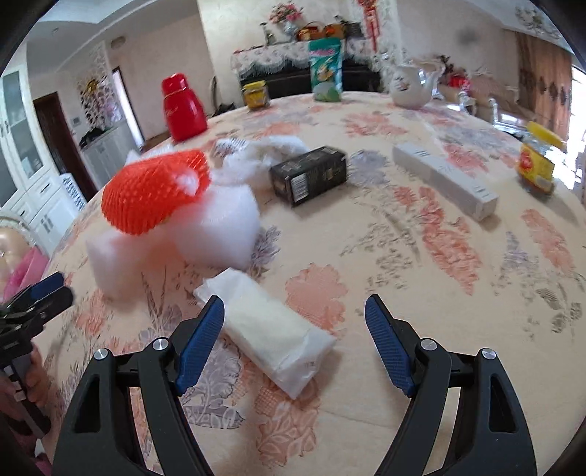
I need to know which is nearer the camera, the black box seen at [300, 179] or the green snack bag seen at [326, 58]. black box
